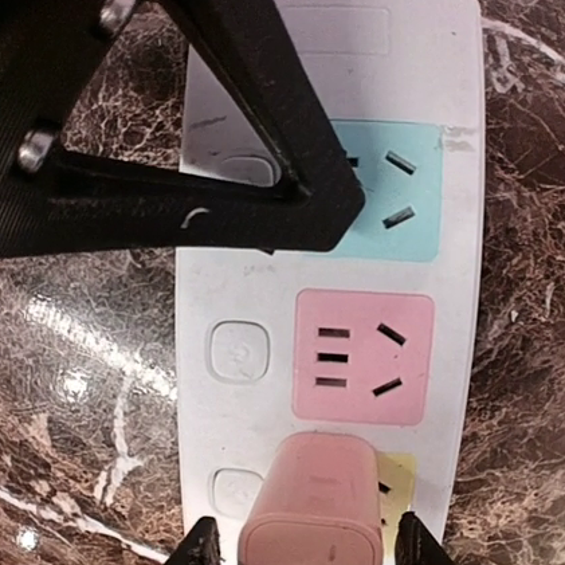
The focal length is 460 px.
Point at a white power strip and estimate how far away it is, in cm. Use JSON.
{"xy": [349, 340], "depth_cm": 11.2}
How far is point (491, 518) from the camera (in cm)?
14.6
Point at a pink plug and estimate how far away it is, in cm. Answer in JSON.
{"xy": [310, 552], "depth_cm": 7.5}
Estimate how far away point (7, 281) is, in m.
0.154
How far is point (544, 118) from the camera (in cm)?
12.7
